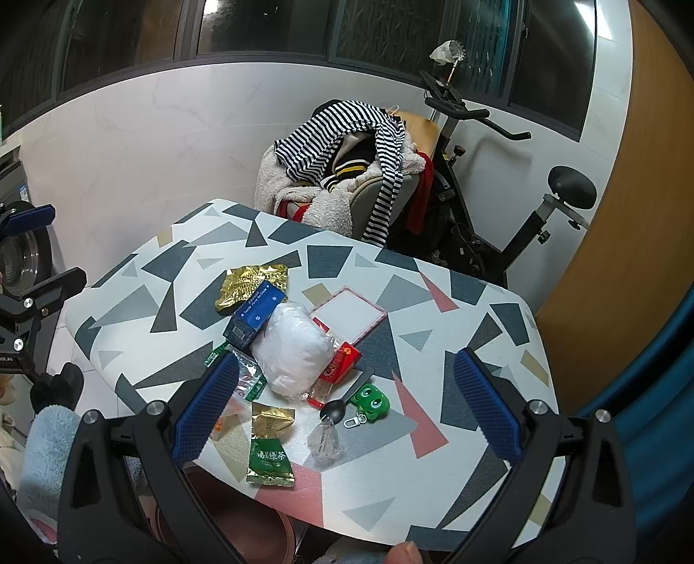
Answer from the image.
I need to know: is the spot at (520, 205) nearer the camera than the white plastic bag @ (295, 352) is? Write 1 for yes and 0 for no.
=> 0
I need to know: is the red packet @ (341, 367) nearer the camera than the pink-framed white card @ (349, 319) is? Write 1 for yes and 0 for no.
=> 1
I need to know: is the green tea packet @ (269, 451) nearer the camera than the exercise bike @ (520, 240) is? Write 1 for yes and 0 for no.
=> 1
